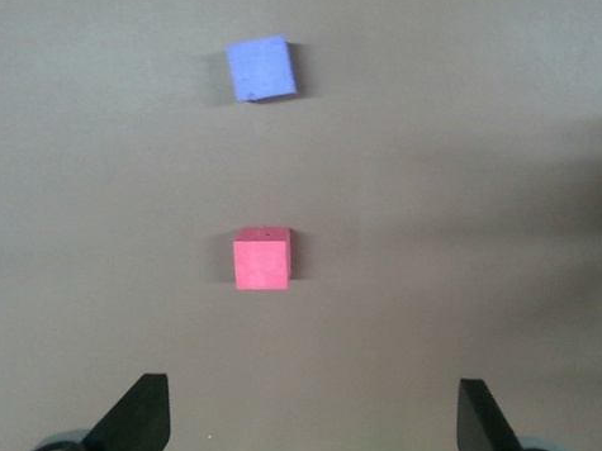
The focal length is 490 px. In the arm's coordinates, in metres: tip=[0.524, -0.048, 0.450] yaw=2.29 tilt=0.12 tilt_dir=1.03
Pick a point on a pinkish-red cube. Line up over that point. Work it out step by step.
Pinkish-red cube: at (260, 247)
Going straight down, the gripper lands at: (323, 198)
Offset right in the image ≈ -0.073 m
Offset up in the image ≈ -0.047 m
Image right, in the arm's axes = (cos(yaw), sin(yaw)) = (cos(2.29), sin(2.29)) = (-0.659, 0.752)
Image up, in the arm's axes = (-sin(yaw), cos(yaw)) = (-0.752, -0.659)
Move = offset right * image right + offset up * image up = -0.073 * (-0.659, 0.752) + (-0.047) * (-0.752, -0.659) = (0.083, -0.024) m
New position = tip + move = (0.524, -0.048) + (0.083, -0.024) = (0.607, -0.072) m
Distance to move = sqrt(0.083^2 + (-0.024)^2) = 0.086 m
Already lined up (within 0.02 m)? 0.086 >= 0.02, so no
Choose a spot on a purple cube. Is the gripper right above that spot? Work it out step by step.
Purple cube: at (260, 66)
Going straight down, the gripper lands at: (323, 198)
Offset right in the image ≈ -0.062 m
Offset up in the image ≈ 0.153 m
Image right, in the arm's axes = (cos(yaw), sin(yaw)) = (cos(2.29), sin(2.29)) = (-0.659, 0.752)
Image up, in the arm's axes = (-sin(yaw), cos(yaw)) = (-0.752, -0.659)
Move = offset right * image right + offset up * image up = -0.062 * (-0.659, 0.752) + 0.153 * (-0.752, -0.659) = (-0.074, -0.147) m
New position = tip + move = (0.524, -0.048) + (-0.074, -0.147) = (0.450, -0.195) m
Distance to move = sqrt((-0.074)^2 + (-0.147)^2) = 0.165 m
Lined up (within 0.02 m)? 0.165 >= 0.02, so no
